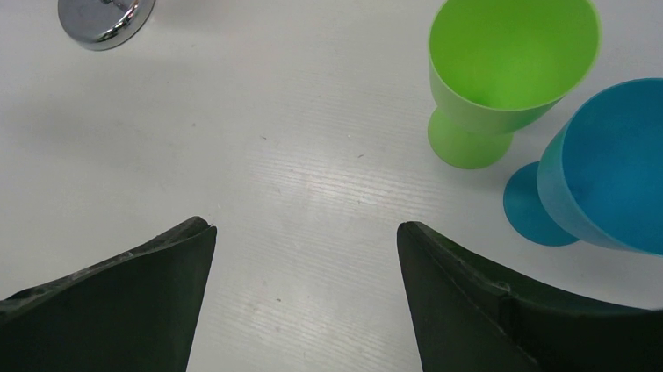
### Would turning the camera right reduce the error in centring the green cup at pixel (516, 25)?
yes

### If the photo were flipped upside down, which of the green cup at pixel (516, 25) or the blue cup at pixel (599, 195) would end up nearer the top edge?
the blue cup

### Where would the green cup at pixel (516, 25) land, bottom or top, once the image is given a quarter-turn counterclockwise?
top

